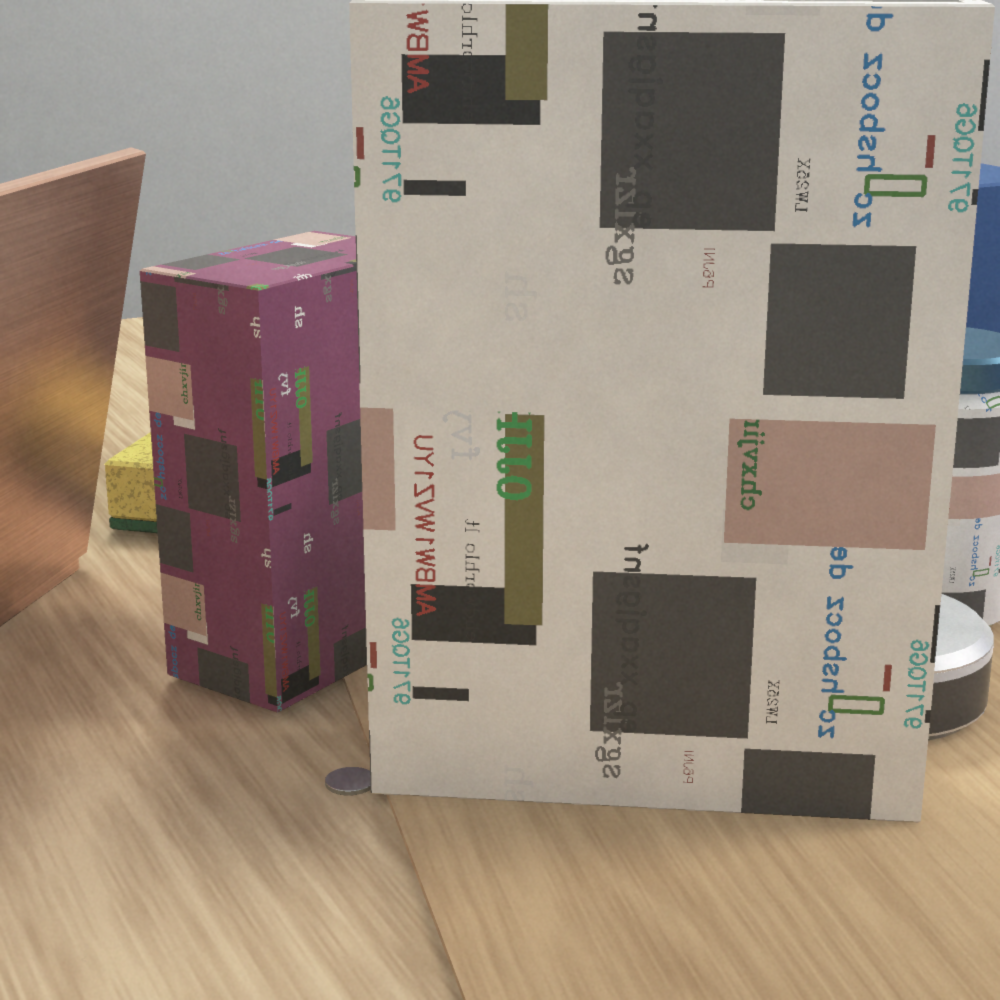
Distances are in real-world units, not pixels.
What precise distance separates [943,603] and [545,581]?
198mm

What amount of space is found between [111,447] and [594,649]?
0.509 metres

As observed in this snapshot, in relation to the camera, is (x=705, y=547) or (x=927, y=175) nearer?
(x=927, y=175)

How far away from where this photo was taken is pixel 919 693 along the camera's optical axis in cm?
57.8

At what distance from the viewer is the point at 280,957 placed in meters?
0.523

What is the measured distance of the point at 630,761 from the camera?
0.598 meters

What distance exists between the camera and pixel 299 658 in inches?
26.71

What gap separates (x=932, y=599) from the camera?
56.6 centimetres

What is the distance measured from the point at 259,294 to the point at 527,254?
12.2 centimetres

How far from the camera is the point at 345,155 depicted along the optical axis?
3.432 meters

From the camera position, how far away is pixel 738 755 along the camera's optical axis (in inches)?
23.32

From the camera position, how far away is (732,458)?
0.558m

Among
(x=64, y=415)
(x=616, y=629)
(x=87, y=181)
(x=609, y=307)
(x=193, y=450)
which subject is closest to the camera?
(x=609, y=307)

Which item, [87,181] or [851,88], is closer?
[851,88]

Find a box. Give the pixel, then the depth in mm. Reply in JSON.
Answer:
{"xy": [258, 465], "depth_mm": 643}

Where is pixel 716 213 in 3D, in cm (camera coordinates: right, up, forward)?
(6.7, 8.9, 53.3)

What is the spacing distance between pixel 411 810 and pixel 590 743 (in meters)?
0.067

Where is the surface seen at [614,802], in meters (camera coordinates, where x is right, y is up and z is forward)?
(0.040, -0.106, 0.603)
